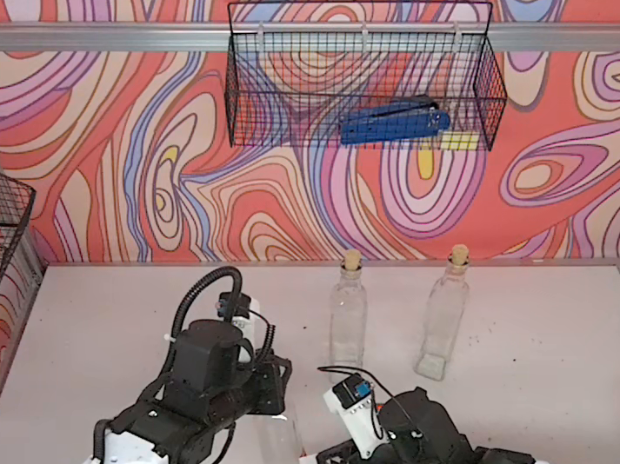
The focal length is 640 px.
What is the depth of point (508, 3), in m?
0.91
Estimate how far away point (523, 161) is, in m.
1.10
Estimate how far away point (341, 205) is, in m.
1.17
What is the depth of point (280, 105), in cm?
103.0
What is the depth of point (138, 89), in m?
0.99
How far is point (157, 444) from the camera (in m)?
0.58
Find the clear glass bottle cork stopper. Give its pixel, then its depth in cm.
(348, 288), 90.2 cm
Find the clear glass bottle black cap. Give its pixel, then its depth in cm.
(276, 447), 83.0 cm
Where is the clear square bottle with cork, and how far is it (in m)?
(447, 313), 0.939 m
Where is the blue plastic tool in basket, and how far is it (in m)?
(416, 121), 0.916 m
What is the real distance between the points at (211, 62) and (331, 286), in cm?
38.8
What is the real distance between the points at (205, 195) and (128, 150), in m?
0.15
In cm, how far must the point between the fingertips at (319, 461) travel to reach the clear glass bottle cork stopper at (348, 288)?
24.6
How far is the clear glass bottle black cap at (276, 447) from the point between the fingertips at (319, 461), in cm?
5.9
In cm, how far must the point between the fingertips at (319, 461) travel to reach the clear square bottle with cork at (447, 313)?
29.4
